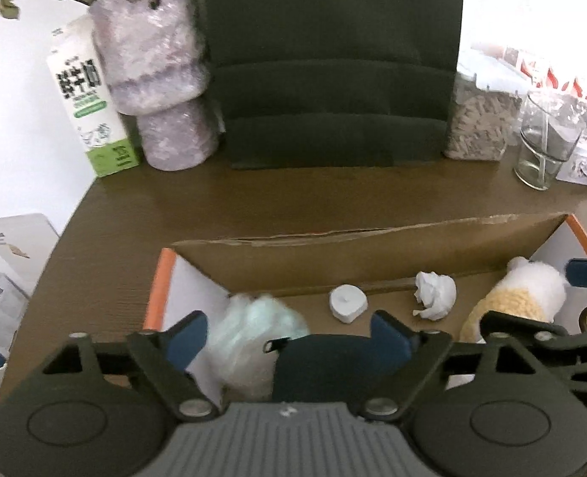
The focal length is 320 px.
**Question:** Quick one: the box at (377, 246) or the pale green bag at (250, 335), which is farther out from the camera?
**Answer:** box

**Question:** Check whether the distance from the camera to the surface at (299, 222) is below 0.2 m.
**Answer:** no

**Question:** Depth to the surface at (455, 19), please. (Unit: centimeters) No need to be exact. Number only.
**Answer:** 22

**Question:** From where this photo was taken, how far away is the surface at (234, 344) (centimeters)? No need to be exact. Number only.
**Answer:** 17

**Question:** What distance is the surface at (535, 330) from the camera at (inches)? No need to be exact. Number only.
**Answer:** 3

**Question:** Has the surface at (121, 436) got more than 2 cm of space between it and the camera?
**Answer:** yes

